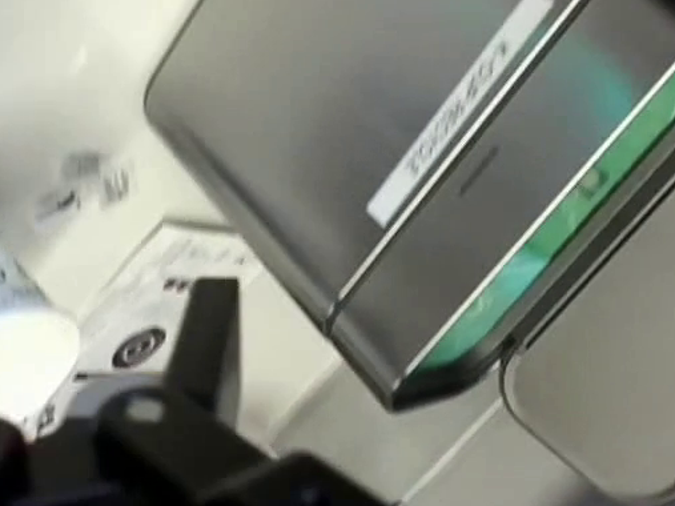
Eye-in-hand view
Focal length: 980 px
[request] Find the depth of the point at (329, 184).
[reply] The point at (329, 184) is at a depth of 45.2 cm.
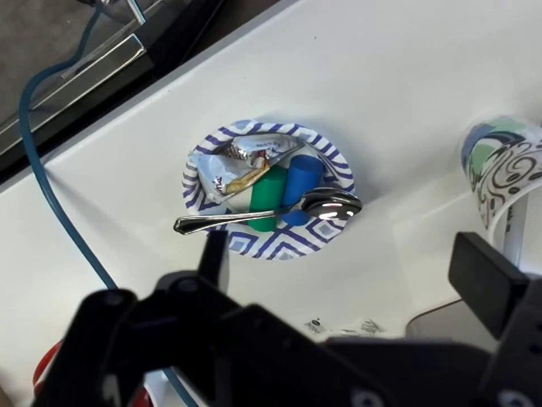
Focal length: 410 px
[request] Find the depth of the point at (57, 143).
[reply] The point at (57, 143) is at a depth of 43.2 cm.
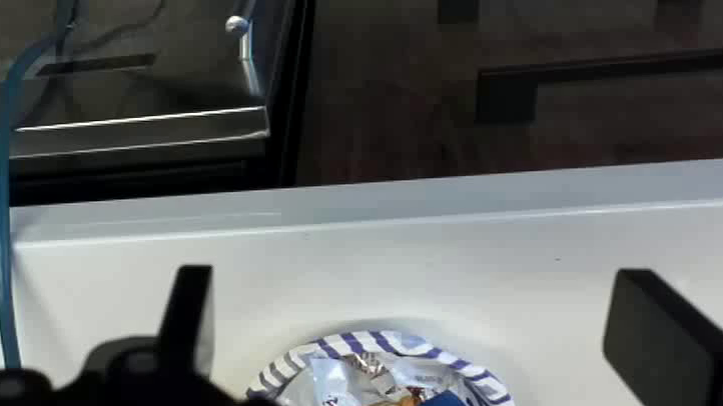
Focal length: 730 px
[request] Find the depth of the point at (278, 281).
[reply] The point at (278, 281) is at a depth of 38.4 cm.
